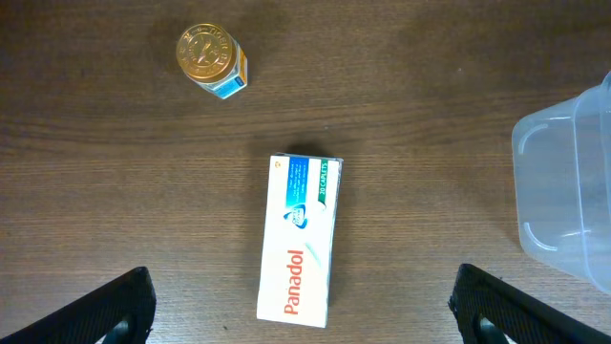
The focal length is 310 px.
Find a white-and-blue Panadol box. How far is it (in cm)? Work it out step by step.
Location: (304, 176)
Edges: (290, 322), (306, 156)
Size in pixels = sqrt((306 - 290)**2 + (322 - 156)**2) = 167 px
Physical size ~ 11.9 cm
Distance from the camera = focal length * physical size / size in pixels = 310 * 11.9 / 167 = 22.1 cm
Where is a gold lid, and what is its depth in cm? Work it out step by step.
Location: (206, 53)
Edges: (184, 31), (227, 74)
Size in pixels = sqrt((227 - 184)**2 + (74 - 31)**2) = 61 px
Physical size ~ 4.0 cm
Distance from the camera = focal length * physical size / size in pixels = 310 * 4.0 / 61 = 20.3 cm
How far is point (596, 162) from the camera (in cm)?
16.5
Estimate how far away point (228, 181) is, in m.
0.256
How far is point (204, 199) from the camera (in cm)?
25.6
